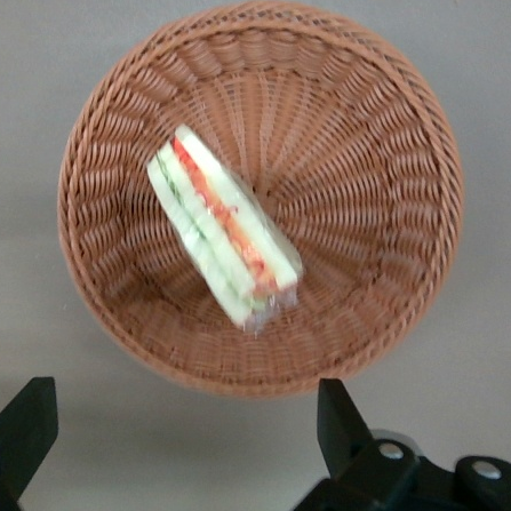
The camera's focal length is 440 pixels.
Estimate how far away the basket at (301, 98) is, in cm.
31.4
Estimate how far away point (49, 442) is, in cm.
14.1
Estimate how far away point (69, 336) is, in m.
0.412
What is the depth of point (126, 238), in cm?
37.2
